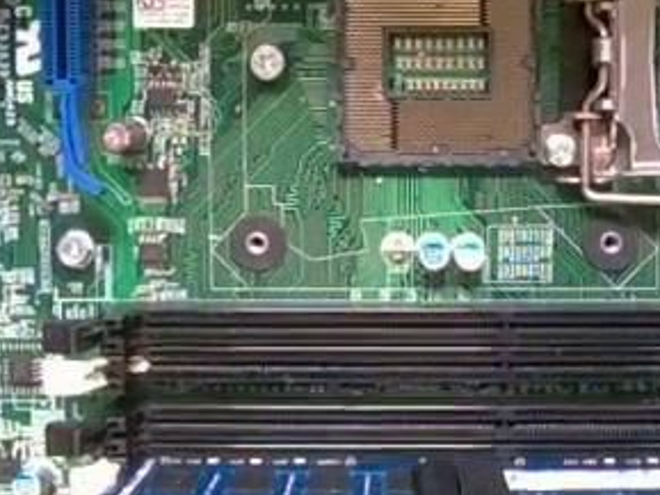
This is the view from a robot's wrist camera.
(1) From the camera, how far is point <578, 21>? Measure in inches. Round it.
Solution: 7
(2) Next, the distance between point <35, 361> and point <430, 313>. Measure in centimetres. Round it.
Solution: 9
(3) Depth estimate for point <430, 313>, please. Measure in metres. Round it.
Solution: 0.19
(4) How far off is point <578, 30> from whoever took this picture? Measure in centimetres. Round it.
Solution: 18
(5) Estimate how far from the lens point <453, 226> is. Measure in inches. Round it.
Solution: 8
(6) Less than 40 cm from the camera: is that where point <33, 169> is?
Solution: Yes
